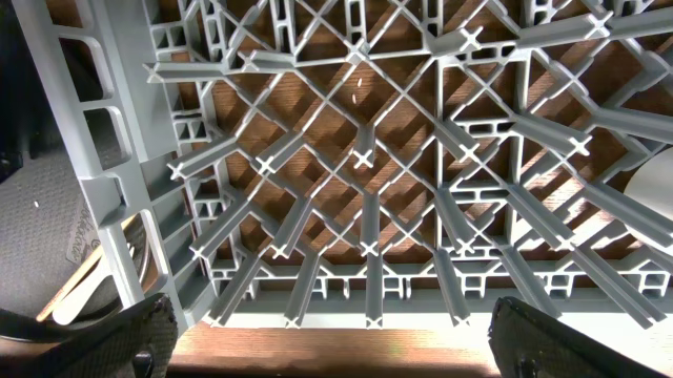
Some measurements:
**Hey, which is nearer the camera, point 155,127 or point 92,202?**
Point 92,202

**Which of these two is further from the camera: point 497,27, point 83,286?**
Point 83,286

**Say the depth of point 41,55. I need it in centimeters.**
17.6 centimeters

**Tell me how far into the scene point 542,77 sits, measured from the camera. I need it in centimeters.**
23.7 centimeters

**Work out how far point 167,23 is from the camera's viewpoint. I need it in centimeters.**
24.7 centimeters

